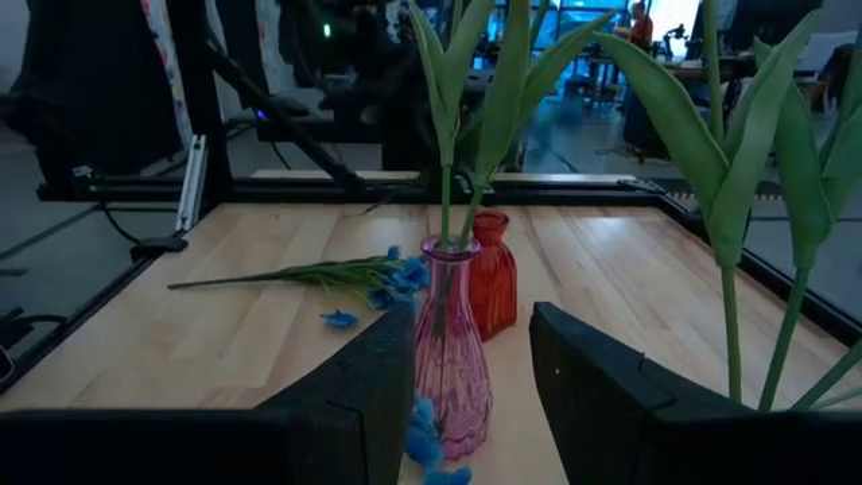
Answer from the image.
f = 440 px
Operator: In your own frame, how far and which ways do you need to move to touch the pink vase framed ahead near x=451, y=350 (cm)? Digits only. Positive means left and up and forward.
Robot: (0, -10, 13)
